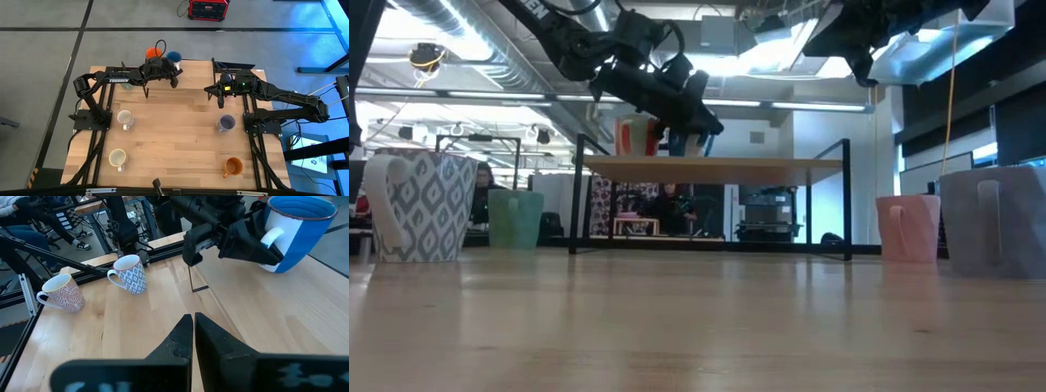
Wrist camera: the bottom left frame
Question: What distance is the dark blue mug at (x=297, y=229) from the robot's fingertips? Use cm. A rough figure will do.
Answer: ~22 cm

